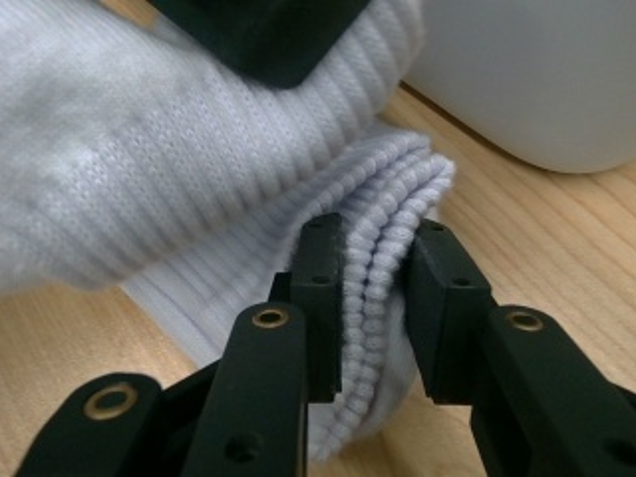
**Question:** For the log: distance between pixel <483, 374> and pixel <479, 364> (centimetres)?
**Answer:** The distance from pixel <483, 374> to pixel <479, 364> is 0.2 cm.

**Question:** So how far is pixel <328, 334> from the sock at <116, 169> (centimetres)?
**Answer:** The sock at <116, 169> lies at a distance from pixel <328, 334> of about 4.4 cm.

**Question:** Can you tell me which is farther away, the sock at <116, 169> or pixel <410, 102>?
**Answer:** Of the sock at <116, 169> and pixel <410, 102>, the one farther from the camera is pixel <410, 102>.

